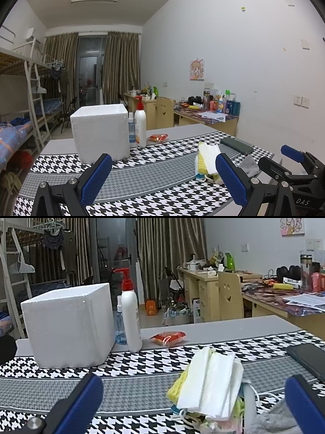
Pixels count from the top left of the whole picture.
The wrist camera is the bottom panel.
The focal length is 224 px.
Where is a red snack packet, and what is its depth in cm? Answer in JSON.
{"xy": [167, 337], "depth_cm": 55.1}
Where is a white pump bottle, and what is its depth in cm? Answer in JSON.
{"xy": [130, 316], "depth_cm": 49.8}
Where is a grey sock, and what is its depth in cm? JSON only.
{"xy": [272, 421], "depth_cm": 22.6}
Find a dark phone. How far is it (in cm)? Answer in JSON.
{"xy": [318, 363], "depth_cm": 38.2}
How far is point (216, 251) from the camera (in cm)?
339.2
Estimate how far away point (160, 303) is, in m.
3.775
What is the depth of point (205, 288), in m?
2.081
